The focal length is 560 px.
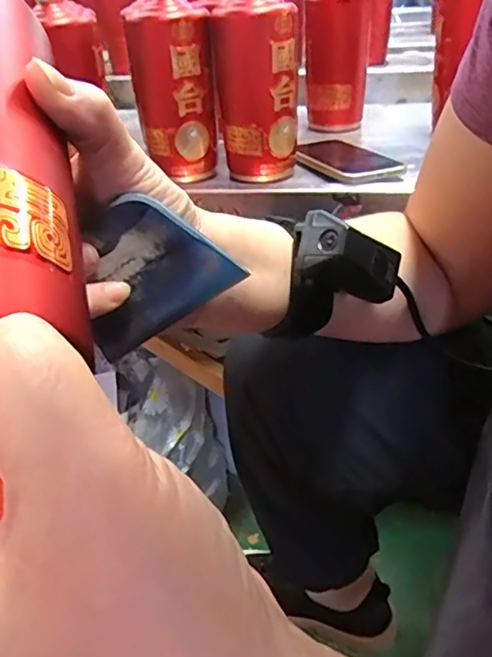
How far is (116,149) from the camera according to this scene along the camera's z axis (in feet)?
0.72

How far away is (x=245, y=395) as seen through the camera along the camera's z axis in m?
0.41

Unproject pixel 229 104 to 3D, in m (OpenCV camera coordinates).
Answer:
(-0.018, -0.236, 0.581)

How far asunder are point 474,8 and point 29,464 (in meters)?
0.72

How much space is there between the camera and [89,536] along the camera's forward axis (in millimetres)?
96

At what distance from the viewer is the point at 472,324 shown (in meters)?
0.41

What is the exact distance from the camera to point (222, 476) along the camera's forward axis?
1025 mm

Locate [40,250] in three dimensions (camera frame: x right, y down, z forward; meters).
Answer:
(-0.058, -0.022, 0.157)

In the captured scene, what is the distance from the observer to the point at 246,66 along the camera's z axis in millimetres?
554

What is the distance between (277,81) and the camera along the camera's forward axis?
548 millimetres

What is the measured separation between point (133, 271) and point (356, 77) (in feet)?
2.00

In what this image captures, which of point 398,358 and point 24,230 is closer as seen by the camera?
point 24,230

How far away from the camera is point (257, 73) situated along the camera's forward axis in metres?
0.55

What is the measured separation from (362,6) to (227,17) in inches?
9.81

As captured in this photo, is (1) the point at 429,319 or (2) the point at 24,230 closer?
(2) the point at 24,230

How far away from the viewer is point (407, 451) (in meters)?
0.40

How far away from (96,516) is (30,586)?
16 mm

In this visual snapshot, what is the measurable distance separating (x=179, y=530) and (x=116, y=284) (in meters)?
0.16

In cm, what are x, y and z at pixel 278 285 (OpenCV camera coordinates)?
(1.8, -2.3, 30.2)

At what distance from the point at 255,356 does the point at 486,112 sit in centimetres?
21.4

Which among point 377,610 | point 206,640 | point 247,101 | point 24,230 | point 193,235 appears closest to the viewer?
point 206,640

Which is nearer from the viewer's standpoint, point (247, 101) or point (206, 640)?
point (206, 640)

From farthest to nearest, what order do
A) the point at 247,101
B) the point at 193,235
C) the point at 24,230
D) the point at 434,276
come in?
the point at 247,101 > the point at 434,276 > the point at 193,235 > the point at 24,230
